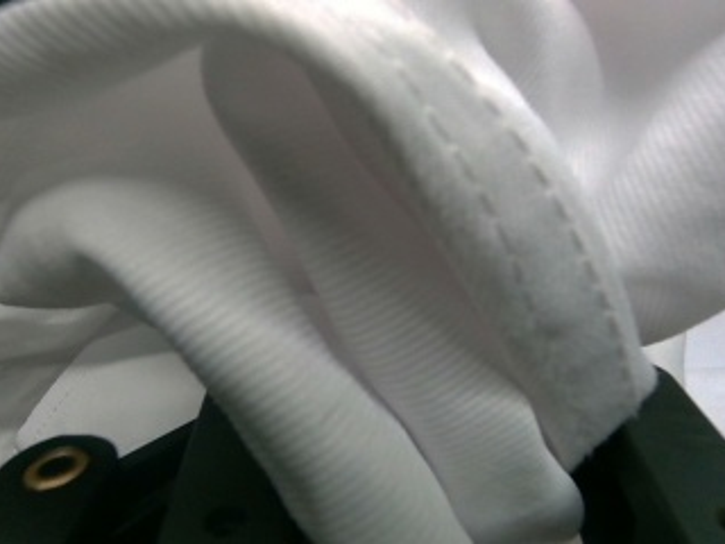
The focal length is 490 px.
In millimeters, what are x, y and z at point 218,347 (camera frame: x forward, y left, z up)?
(56, 16, -9)

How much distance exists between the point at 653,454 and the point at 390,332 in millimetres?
36

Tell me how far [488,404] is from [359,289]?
0.87 inches

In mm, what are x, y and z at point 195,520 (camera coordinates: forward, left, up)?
(54, 18, -27)

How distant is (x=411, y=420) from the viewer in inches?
2.50

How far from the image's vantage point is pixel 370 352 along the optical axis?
0.062 meters

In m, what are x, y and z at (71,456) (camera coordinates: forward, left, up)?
(0.064, 0.038, -0.024)

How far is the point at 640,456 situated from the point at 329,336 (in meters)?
0.041

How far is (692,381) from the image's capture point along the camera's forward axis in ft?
1.569

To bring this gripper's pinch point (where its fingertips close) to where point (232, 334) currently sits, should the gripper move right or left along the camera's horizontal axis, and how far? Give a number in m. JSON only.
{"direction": "left", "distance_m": 0.025}

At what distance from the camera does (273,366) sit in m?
0.057

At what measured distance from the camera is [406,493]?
2.37 inches

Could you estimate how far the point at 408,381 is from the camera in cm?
6.2

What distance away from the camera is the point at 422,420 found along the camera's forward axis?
0.063 m

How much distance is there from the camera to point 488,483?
0.211ft

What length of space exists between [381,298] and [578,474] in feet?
0.126

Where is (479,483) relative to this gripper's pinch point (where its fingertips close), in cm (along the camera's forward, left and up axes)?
(-4.9, -0.5, -2.0)

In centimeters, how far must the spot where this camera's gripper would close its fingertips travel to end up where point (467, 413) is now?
5.2

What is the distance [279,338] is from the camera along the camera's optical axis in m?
0.058
